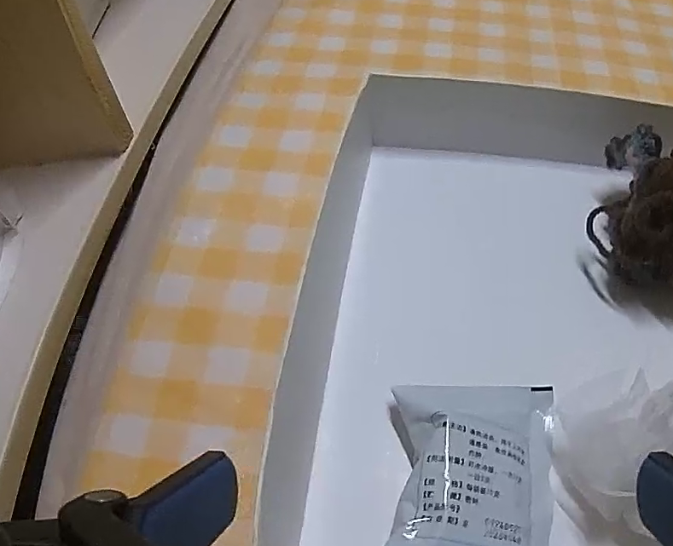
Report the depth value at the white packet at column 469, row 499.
It's roughly 0.210 meters from the lens.
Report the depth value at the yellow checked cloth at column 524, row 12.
It's roughly 0.476 meters from the lens.
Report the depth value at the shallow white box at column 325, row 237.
It's roughly 0.279 meters from the lens.
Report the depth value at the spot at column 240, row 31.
It's roughly 0.477 meters from the lens.
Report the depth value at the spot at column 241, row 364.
It's roughly 0.285 meters from the lens.
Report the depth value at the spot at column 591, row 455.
It's roughly 0.211 meters from the lens.
